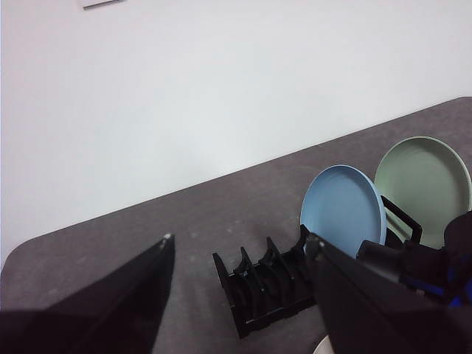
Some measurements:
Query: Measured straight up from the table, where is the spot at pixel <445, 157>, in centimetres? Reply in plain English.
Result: Its height is 16.2 cm.
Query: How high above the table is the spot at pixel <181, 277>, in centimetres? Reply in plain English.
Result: It's 0.0 cm up.
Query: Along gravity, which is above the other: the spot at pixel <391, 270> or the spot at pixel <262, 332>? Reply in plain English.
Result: The spot at pixel <391, 270> is higher.
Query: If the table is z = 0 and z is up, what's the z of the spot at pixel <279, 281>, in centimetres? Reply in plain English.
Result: Its height is 2.5 cm.
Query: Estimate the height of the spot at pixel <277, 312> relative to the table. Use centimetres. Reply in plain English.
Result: Its height is 1.6 cm.
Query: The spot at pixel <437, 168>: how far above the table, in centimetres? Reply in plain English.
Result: It's 13.8 cm up.
